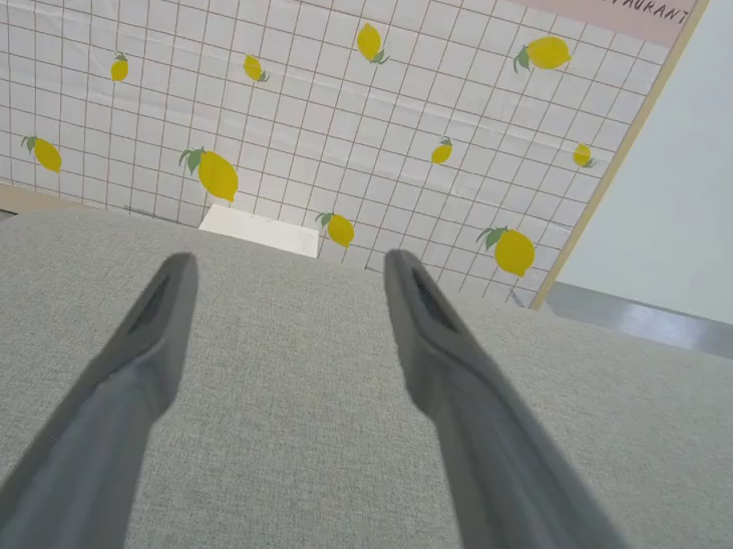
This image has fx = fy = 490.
Between the point at (83, 221) and the wall panel seen at (282, 89), what's the distance? I need it in inches. Tell me briefly.
Answer: Roughly 20.0 inches.
The wall panel seen at (282, 89) is less than 20 inches from camera, true?
Answer: no
Can you tell how far the point at (504, 107) is from the camera? I need it in inches. Tell me briefly.
Answer: Roughly 33.9 inches from the viewpoint.
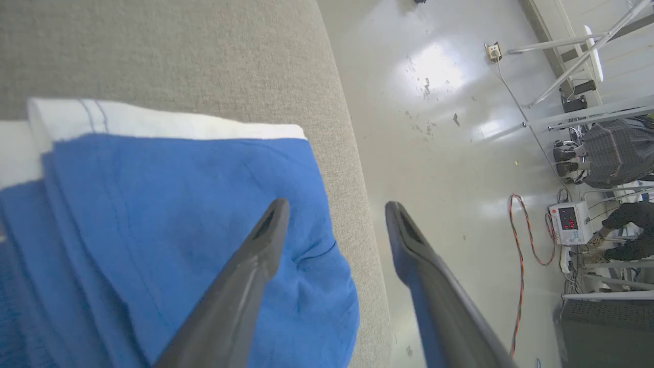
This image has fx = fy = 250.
Between the small meter seen at (569, 222) and the point at (234, 20), what's the distance? I need it in inches. Tell me briefly.
Answer: Roughly 103.7 inches.
The point at (152, 61) is less than 3 inches from camera, true?
Answer: no
Can you tell how far the small meter seen at (569, 222) is from the camera? I need it in inches. Tell me briefly.
Answer: Roughly 74.7 inches from the viewpoint.
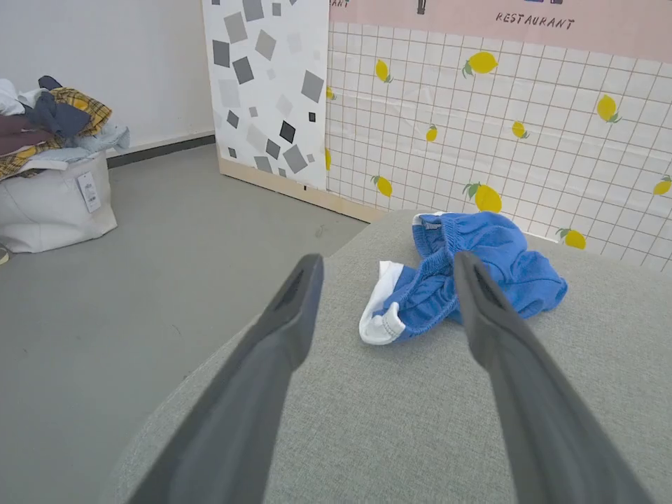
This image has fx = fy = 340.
Between the laundry bag seen at (40, 204) and the point at (290, 429), what's the distance? I need it in inches. Tell me briefly.
Answer: Roughly 44.3 inches.
The laundry bag seen at (40, 204) is less than 90 inches from camera, true?
Answer: yes
Can you tell how far the point at (582, 71) is from the camera? I need it in inches. Tell me briefly.
Answer: Roughly 27.8 inches from the viewpoint.
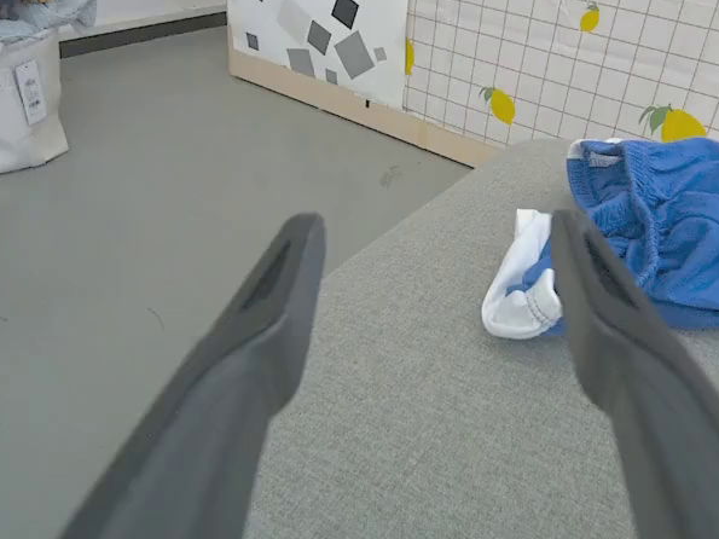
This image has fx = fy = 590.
Between the point at (488, 183) and the point at (13, 57), what's the distance? I need it in inches. Tell me briefly.
Answer: Roughly 38.5 inches.
The point at (422, 355) is less than 9.6 inches from camera, true?
Answer: no
Can you tell how far the point at (405, 331) is from the camera? I need it in inches. Tell me briefly.
Answer: Roughly 13.1 inches from the viewpoint.
